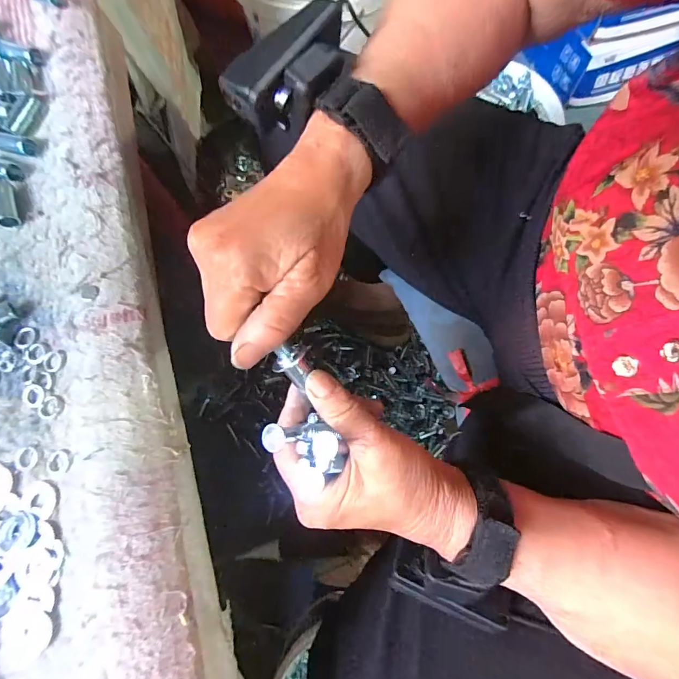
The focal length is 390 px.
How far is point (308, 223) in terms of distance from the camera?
0.594ft

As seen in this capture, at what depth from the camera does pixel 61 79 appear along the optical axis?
311 millimetres

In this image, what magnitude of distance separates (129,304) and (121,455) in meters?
0.096

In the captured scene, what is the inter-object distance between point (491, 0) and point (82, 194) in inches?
11.37

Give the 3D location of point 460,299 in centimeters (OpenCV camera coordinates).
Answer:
(12.2, -4.0, 38.6)

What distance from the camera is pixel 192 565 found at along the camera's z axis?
0.237 metres

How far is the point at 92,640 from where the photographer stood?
203 mm

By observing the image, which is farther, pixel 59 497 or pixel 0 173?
pixel 0 173

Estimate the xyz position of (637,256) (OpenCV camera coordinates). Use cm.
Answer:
(15.6, -4.3, 19.9)

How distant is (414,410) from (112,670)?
527 mm

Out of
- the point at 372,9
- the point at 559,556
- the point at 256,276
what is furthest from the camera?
the point at 372,9

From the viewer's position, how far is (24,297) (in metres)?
0.270

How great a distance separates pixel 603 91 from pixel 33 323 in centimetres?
106.3

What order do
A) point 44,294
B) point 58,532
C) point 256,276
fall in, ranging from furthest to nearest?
1. point 44,294
2. point 58,532
3. point 256,276

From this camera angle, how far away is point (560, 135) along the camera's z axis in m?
0.357

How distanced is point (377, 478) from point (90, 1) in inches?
18.59

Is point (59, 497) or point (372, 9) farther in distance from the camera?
point (372, 9)

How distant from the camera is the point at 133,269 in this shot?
10.69 inches

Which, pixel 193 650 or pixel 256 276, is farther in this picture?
pixel 193 650

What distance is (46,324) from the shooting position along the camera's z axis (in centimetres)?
26.4

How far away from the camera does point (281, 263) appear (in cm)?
17.8

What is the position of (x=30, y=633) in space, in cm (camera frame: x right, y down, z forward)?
(-16.6, 15.8, 21.3)

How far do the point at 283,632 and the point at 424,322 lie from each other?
552 mm
